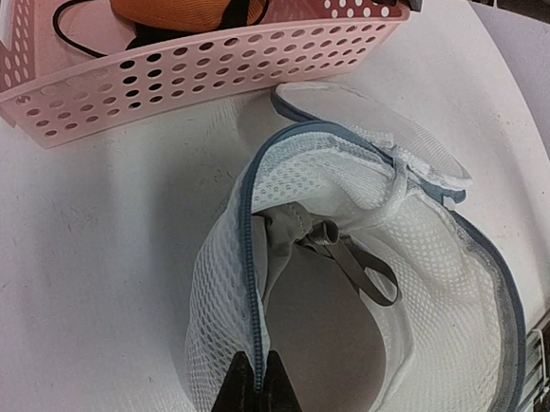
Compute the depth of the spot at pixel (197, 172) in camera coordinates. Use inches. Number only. 8.7
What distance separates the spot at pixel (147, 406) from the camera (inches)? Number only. 6.6
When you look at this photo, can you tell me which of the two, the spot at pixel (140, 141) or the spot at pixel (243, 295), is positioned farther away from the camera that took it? spot at pixel (140, 141)
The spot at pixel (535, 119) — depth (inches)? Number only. 18.4
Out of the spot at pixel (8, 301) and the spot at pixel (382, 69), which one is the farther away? spot at pixel (382, 69)
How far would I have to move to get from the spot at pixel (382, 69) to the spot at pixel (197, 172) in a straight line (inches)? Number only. 9.2
